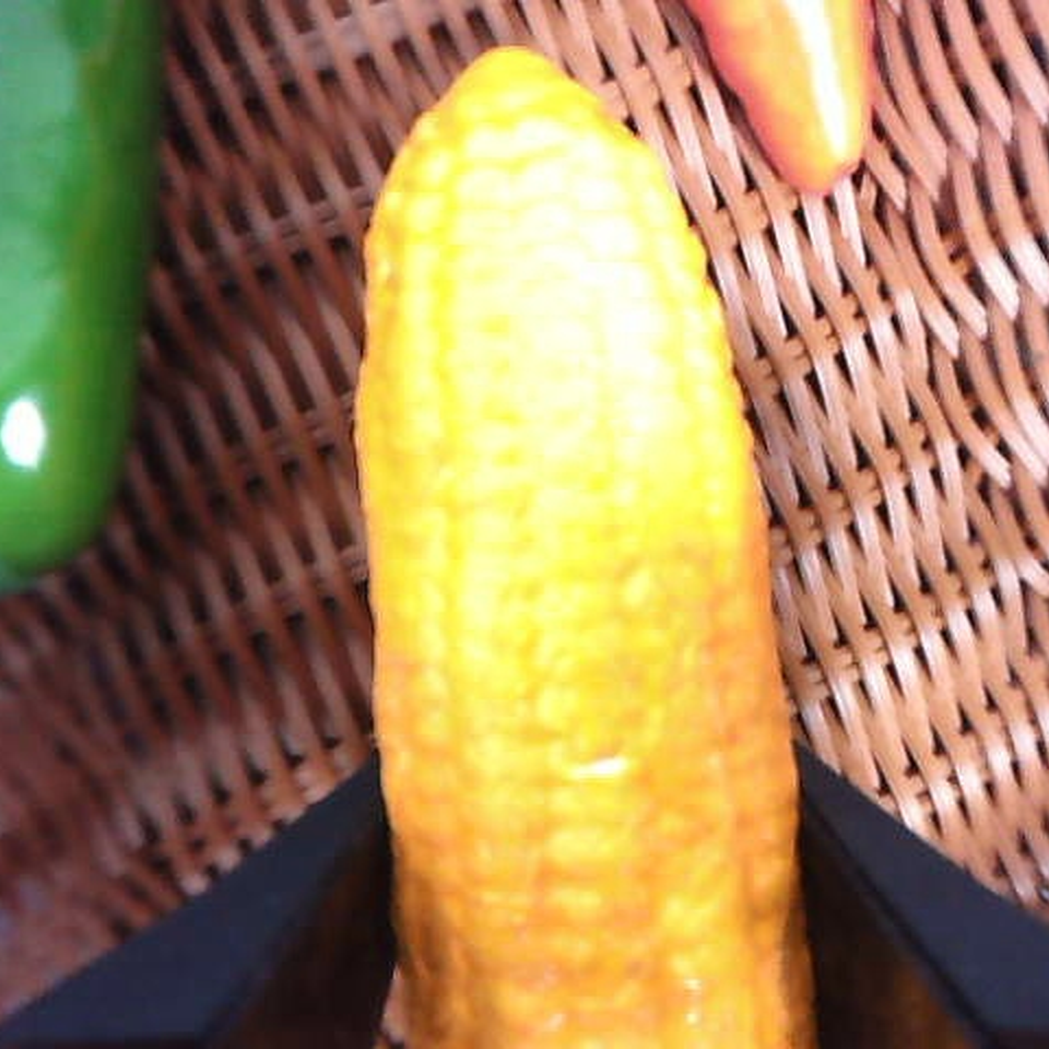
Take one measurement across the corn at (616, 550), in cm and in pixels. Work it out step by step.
Actual size ≈ 3.8 cm
Edges: (371, 568), (765, 540)
Size in the image = sqrt((765 - 371)^2 + (568 - 540)^2) = 395 px
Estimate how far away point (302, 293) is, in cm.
14.3
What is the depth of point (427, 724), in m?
0.089
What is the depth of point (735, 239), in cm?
14.8
